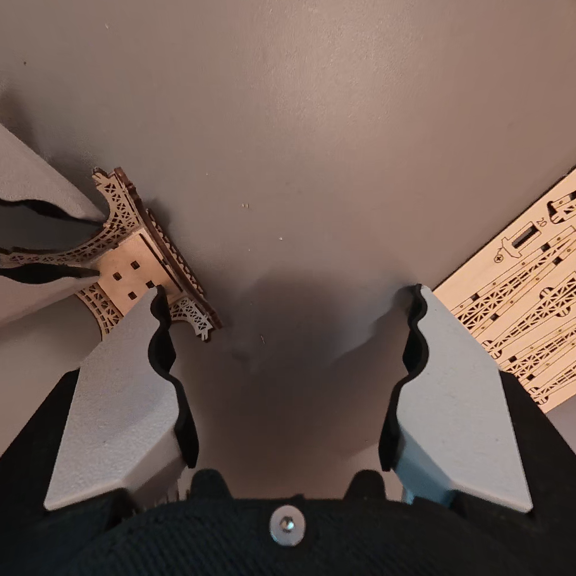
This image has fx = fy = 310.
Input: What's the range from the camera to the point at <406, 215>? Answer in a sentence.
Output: Looking through the camera, the point at <406, 215> is about 14.1 centimeters away.
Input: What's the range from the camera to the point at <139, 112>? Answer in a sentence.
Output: Looking through the camera, the point at <139, 112> is about 13.8 centimeters away.
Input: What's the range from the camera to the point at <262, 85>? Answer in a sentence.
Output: Looking through the camera, the point at <262, 85> is about 13.2 centimeters away.
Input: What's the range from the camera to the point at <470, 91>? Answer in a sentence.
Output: Looking through the camera, the point at <470, 91> is about 12.7 centimeters away.
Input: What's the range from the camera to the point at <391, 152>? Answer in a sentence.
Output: Looking through the camera, the point at <391, 152> is about 13.5 centimeters away.
